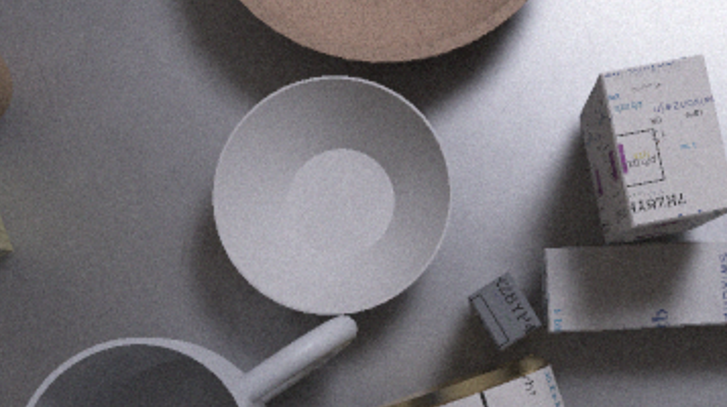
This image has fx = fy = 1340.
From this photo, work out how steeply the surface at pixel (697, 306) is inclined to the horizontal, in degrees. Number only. 0
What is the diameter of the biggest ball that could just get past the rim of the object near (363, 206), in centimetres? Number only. 8.6
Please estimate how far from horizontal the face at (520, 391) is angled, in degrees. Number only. 40
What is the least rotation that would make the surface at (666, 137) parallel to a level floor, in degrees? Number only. 0
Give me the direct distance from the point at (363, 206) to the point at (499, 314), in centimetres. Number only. 8.8
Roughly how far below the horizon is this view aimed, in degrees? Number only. 83
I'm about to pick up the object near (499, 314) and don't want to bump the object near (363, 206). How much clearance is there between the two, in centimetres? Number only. 1.9
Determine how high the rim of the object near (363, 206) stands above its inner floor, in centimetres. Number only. 3.1
